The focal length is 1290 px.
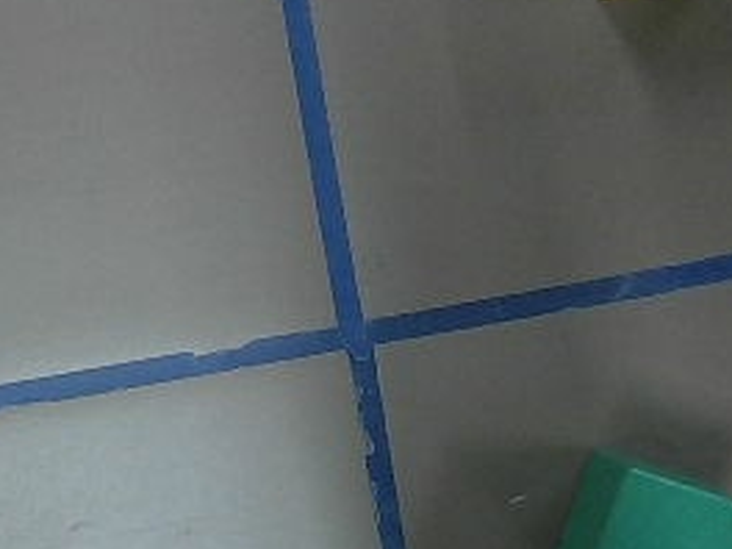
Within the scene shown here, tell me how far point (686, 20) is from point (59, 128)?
0.235m

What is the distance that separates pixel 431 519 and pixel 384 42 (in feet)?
0.595

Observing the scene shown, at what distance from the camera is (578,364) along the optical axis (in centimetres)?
49.9

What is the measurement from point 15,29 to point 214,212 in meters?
0.100

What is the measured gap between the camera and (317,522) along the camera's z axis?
49.3 centimetres

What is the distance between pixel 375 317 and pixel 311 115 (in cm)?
7.9

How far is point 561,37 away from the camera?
19.52 inches

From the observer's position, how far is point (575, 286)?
498mm

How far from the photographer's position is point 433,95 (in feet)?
1.616

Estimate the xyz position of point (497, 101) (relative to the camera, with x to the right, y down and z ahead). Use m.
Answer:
(0.048, -0.064, 0.494)

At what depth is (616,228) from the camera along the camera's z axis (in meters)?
0.499

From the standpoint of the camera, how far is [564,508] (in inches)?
19.67

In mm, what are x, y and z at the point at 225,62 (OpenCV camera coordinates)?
(-53, -79, 487)

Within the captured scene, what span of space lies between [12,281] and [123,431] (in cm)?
7.1

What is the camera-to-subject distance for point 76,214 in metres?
0.483

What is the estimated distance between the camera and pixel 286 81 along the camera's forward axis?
0.488m

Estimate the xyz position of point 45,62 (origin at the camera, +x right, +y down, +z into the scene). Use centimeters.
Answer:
(-12.0, -7.9, 48.1)

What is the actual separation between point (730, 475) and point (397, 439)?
129 mm
